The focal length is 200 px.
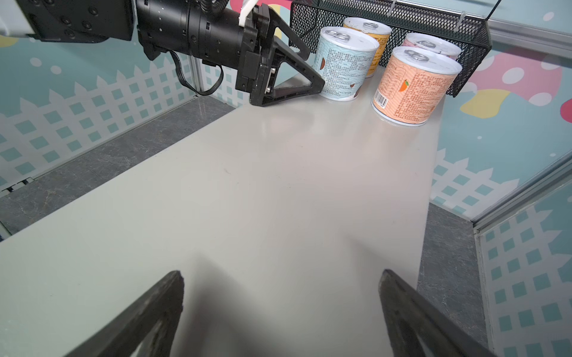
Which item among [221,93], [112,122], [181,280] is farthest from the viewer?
[221,93]

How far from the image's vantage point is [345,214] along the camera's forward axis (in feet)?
0.504

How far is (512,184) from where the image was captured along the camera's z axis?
0.542 meters

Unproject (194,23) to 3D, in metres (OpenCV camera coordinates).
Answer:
(-0.092, -0.146, 0.211)

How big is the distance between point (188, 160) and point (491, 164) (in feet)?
2.465

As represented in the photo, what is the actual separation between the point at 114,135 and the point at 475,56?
1.023 m

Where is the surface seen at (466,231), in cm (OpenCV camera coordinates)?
(54.6, 17.0, 59.0)

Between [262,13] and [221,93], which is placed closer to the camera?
[262,13]

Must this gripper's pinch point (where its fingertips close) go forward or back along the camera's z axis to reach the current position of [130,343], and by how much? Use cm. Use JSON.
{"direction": "back", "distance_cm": 3.0}

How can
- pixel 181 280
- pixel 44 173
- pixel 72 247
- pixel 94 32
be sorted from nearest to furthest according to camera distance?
pixel 181 280 → pixel 72 247 → pixel 94 32 → pixel 44 173

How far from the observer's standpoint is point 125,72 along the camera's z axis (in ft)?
2.261

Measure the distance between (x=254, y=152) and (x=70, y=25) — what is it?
0.194 m

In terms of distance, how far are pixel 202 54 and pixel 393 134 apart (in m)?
0.240

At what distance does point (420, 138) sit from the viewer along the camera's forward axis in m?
0.237

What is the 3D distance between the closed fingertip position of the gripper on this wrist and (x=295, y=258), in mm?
34

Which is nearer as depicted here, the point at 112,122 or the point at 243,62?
the point at 243,62

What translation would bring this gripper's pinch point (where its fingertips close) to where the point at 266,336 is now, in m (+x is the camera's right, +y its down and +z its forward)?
(-0.006, 0.027, 0.006)

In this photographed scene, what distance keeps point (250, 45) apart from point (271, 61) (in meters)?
0.028

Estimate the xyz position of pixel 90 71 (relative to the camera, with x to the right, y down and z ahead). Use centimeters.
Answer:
(-58.1, -28.1, 60.8)

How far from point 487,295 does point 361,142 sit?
2.086 feet

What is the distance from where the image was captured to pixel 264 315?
0.346 feet

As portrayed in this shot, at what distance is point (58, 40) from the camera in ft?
0.607

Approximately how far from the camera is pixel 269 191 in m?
0.159

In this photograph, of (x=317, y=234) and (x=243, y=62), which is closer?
(x=317, y=234)

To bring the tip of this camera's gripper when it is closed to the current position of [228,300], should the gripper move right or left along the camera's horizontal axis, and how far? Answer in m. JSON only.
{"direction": "left", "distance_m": 0.027}

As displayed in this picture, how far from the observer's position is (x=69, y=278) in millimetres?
106

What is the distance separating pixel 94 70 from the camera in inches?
24.20
